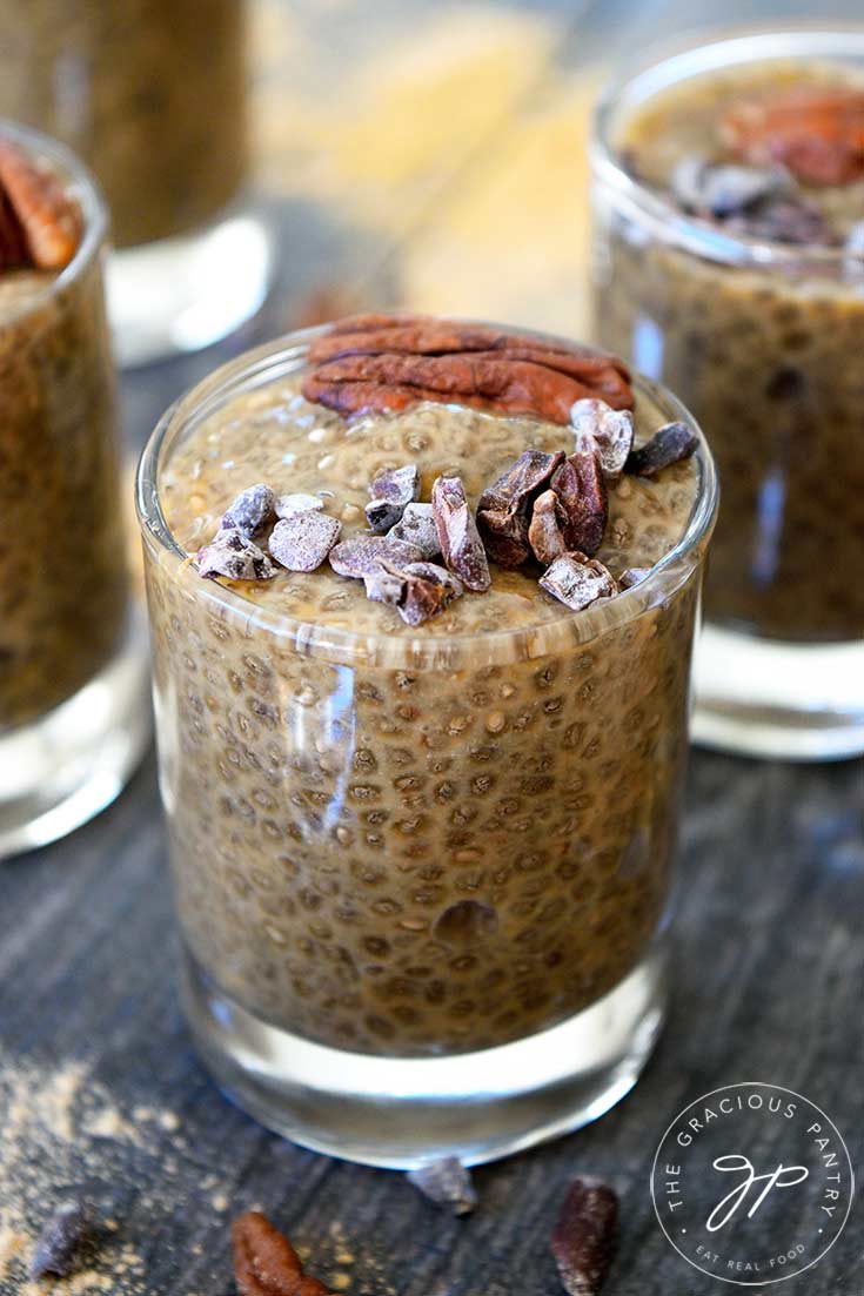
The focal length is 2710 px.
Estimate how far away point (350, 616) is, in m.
0.277
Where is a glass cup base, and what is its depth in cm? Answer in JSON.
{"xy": [430, 1086], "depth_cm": 30.8}
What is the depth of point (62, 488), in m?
0.341
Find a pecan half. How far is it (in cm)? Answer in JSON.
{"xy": [457, 367], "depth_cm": 30.2}
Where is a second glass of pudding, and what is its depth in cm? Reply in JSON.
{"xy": [416, 771], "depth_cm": 28.0}
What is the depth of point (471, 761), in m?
0.279
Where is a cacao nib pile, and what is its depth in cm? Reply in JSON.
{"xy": [447, 523], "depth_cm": 28.0}
